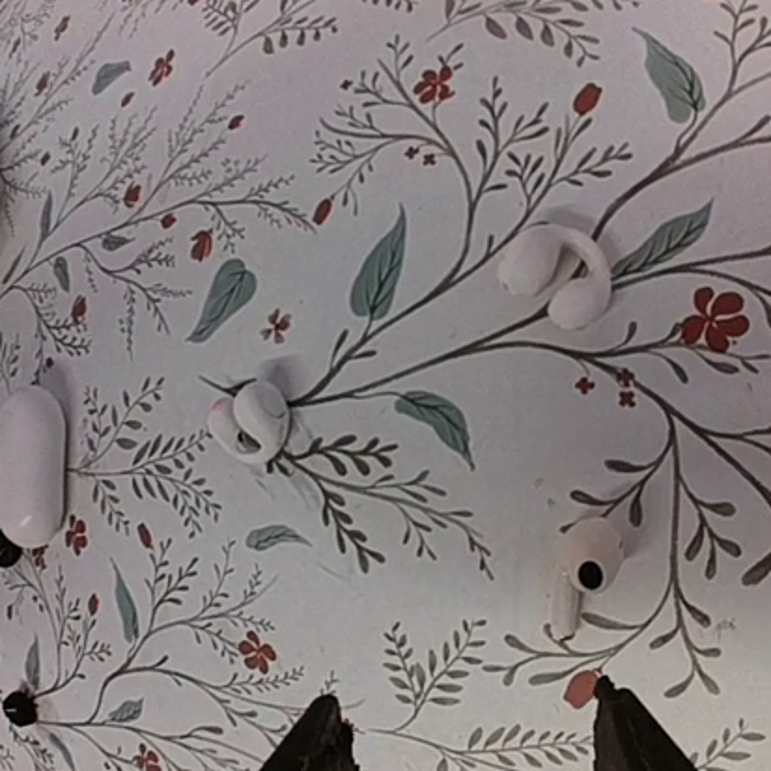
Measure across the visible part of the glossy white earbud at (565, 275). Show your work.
Real size ≈ 2.6 cm
Endpoints: (515, 240), (608, 306)
Size in the image = sqrt((608 - 515)^2 + (306 - 240)^2) = 114 px
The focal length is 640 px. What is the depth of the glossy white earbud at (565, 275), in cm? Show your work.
Depth = focal length * real size / size in the image = 640 * 2.6 / 114 = 14.6 cm
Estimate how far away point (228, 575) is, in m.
0.19
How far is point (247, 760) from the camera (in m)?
0.18
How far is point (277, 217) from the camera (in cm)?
19.2
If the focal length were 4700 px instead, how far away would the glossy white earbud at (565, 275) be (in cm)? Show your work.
Depth = focal length * real size / size in the image = 4700 * 2.6 / 114 = 107.2 cm
